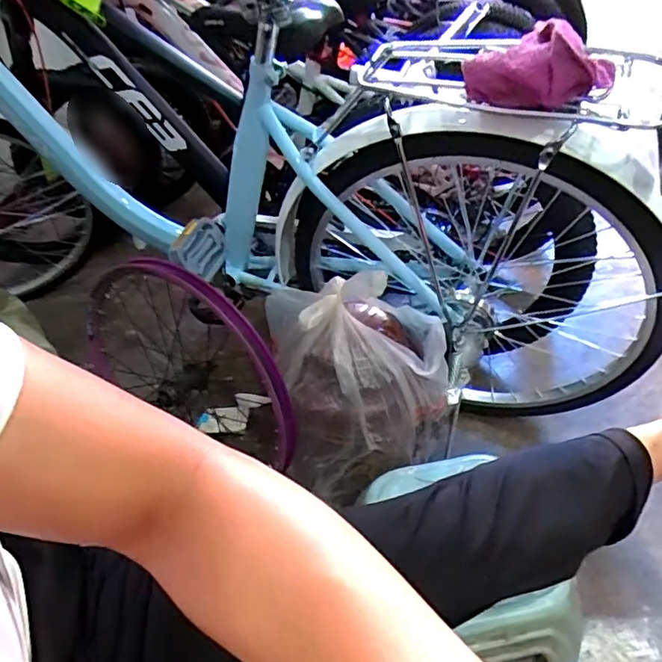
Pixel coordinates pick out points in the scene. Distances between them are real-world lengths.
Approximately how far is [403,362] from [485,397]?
34.5 centimetres

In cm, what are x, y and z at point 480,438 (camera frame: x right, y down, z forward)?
(27.3, 19.7, 104.3)

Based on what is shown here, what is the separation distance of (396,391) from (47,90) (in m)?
0.973

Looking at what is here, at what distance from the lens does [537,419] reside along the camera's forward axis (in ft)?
3.380

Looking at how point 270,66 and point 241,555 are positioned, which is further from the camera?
point 270,66

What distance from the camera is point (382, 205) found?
3.538ft

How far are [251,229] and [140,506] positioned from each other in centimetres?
78.4

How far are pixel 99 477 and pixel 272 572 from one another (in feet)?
0.316

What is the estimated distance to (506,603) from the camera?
613 millimetres

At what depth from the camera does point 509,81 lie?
58.9cm

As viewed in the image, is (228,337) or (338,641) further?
(228,337)

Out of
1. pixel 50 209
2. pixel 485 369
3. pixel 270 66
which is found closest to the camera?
pixel 270 66

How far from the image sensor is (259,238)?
1.032m

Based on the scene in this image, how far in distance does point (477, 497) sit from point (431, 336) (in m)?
0.266

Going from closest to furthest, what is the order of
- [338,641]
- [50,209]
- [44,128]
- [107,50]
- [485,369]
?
[338,641] < [44,128] < [107,50] < [485,369] < [50,209]

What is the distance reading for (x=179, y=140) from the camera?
41.79 inches

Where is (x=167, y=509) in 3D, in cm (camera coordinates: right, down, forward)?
(-8.4, 9.2, 29.2)

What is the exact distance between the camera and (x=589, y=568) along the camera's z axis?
0.856 m

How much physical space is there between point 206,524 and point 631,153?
1.968 feet

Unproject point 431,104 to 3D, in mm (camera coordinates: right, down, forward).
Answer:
(115, -260, 655)

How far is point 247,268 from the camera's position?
3.405 feet

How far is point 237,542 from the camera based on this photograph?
11.04 inches

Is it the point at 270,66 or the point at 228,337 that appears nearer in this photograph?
the point at 270,66
